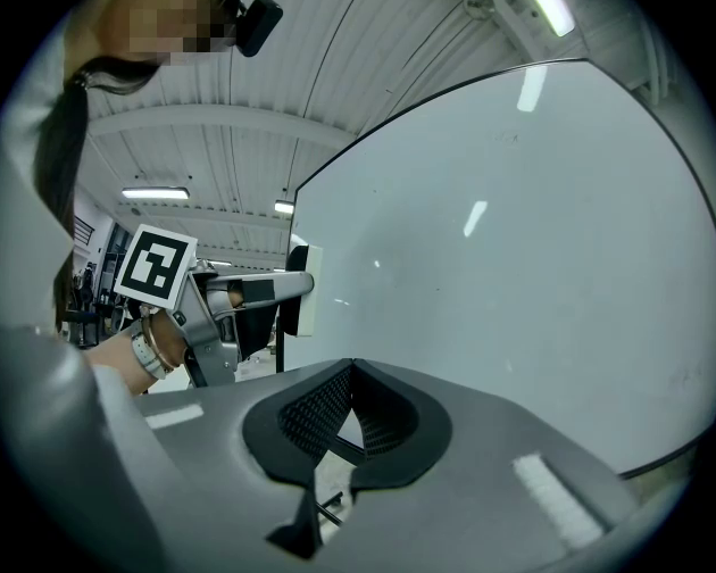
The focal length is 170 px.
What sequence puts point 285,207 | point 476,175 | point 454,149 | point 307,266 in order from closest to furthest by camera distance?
point 307,266 → point 476,175 → point 454,149 → point 285,207

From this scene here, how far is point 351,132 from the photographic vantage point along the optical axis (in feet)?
4.346

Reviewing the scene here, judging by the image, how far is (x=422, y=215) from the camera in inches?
11.88

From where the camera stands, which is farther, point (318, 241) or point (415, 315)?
point (318, 241)

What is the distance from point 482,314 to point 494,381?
102 mm

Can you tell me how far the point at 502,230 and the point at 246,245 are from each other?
4558mm

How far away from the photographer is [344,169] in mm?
472

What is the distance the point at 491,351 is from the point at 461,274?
0.411ft

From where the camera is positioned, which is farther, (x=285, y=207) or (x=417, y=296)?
(x=285, y=207)

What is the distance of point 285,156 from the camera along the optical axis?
5.109 feet

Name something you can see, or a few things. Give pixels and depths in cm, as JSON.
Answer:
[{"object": "eraser", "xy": [309, 321], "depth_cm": 18.7}]

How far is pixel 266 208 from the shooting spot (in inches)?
96.19

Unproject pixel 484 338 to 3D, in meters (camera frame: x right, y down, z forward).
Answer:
(0.186, 0.077, 0.214)

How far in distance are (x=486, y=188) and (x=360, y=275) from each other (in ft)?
0.977

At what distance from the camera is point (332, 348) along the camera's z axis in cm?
40.4

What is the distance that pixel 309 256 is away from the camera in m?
0.197

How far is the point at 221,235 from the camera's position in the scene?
3082 millimetres

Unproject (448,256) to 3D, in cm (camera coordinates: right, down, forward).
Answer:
(15.1, -5.0, 26.5)
